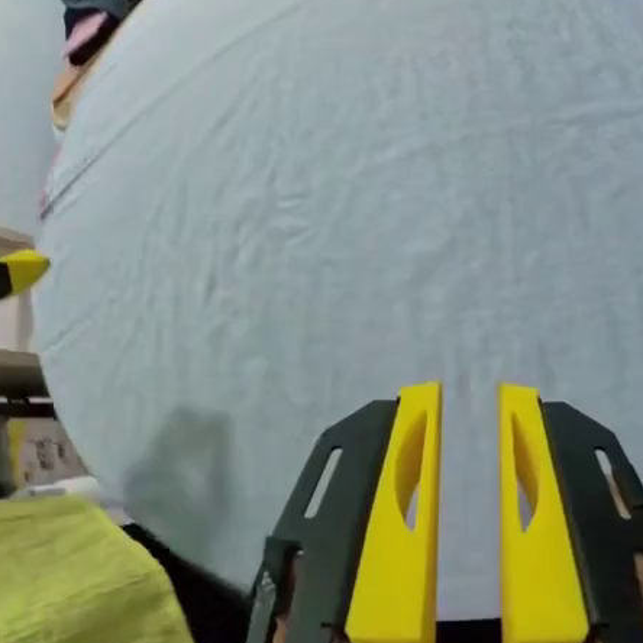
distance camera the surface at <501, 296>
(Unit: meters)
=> Approx. 0.300 m.
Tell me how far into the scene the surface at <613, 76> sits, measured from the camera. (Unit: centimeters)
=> Approx. 28.8 cm.
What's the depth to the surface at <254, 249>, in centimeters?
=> Approx. 44.9 cm.
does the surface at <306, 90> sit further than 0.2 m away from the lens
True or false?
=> True.
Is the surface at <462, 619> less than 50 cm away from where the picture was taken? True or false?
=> True.
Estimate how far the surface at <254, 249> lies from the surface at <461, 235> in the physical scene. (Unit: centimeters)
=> Approx. 22.3 cm.
